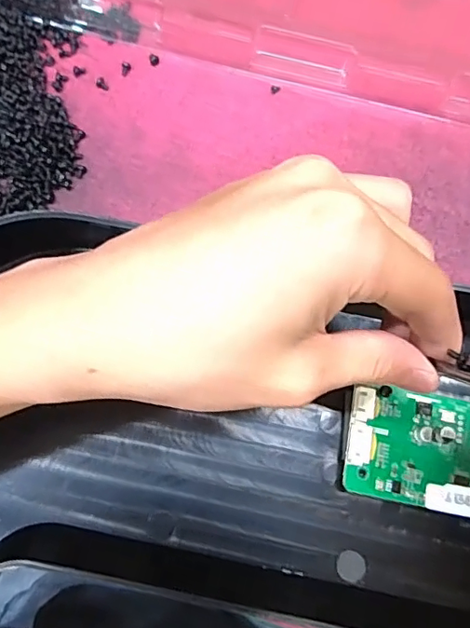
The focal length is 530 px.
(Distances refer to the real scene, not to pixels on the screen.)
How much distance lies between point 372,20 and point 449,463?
0.227m

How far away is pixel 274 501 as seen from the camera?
0.768 ft

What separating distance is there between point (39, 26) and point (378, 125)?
18.5 centimetres

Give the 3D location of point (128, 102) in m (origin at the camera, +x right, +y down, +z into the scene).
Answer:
(-0.055, -0.110, 0.271)

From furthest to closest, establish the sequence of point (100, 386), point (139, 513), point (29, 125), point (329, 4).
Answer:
point (329, 4)
point (29, 125)
point (139, 513)
point (100, 386)

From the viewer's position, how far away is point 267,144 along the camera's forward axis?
27.2 centimetres

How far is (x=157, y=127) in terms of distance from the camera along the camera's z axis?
0.268 m

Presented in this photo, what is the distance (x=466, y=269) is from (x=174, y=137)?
15.9 cm

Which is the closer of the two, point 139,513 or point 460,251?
point 139,513

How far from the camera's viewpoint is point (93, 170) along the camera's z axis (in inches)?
10.29

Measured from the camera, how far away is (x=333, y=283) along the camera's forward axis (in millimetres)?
138

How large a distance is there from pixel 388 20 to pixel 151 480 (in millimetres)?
263

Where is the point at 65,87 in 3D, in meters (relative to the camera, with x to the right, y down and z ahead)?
(-0.088, -0.118, 0.270)

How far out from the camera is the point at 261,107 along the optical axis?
274 mm

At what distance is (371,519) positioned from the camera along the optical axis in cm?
23.3

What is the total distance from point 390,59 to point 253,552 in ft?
0.824

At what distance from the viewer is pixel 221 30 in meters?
0.279

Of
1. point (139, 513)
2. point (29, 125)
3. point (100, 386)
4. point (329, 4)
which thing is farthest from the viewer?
point (329, 4)

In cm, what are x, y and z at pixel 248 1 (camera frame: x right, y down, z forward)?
(0.7, -16.8, 28.2)

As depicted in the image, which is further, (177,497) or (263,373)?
(177,497)

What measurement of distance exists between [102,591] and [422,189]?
32.5cm

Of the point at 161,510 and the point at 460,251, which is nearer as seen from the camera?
the point at 161,510

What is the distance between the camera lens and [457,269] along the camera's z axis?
264mm
